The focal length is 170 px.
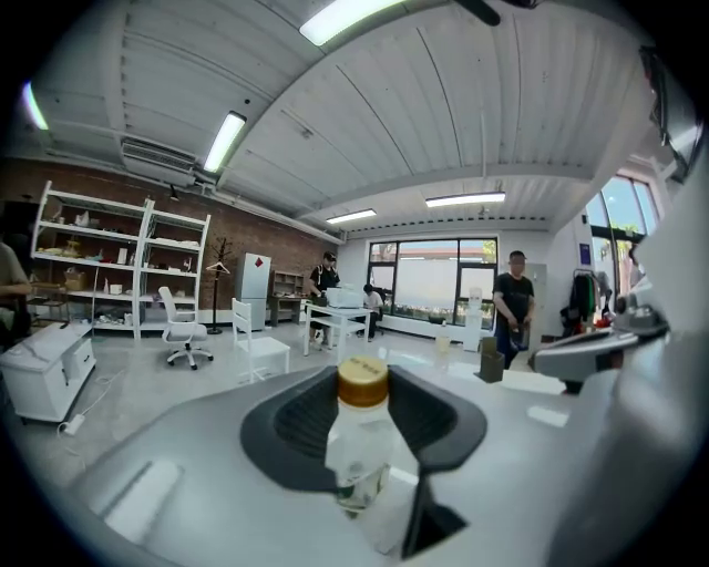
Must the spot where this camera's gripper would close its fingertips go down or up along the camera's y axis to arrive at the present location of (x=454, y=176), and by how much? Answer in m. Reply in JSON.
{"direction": "up", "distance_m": 1.523}

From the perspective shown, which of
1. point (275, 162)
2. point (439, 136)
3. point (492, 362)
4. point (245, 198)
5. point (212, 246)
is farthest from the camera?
point (245, 198)

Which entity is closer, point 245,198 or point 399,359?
point 399,359

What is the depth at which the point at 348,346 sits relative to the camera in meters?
2.89

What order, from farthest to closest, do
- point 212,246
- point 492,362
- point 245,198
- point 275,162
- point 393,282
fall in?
point 393,282
point 245,198
point 212,246
point 275,162
point 492,362

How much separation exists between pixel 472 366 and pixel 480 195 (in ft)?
7.67

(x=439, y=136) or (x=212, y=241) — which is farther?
(x=212, y=241)

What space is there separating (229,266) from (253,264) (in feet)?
2.17

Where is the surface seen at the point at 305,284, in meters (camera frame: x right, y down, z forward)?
(-1.528, 0.024, 4.459)

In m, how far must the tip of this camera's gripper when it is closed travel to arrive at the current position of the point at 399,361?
2.62

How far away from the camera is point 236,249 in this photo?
297.0cm

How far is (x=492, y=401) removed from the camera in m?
0.35

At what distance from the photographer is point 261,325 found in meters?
3.01

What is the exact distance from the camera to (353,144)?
1759 mm

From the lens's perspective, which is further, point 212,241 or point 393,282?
point 393,282

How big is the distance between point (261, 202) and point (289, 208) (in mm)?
671

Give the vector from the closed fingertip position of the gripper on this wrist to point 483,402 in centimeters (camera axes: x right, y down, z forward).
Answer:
(34.1, 28.7, 24.1)

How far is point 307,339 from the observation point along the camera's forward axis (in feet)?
7.49

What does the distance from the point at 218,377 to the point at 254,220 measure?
3176mm

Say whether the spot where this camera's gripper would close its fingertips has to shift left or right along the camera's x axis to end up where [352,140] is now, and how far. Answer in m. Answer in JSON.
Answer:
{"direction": "left", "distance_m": 0.107}

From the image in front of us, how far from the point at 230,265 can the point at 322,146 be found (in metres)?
2.80

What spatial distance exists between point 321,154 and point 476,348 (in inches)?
168.79

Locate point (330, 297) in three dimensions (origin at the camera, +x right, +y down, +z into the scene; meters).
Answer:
(-0.402, 0.190, 2.202)

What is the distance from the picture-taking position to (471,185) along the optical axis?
218.1 cm

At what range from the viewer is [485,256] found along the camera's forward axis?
3.40 meters

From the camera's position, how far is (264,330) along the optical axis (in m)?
3.06

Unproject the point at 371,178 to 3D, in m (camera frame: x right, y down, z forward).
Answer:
(0.177, -1.712, 2.475)
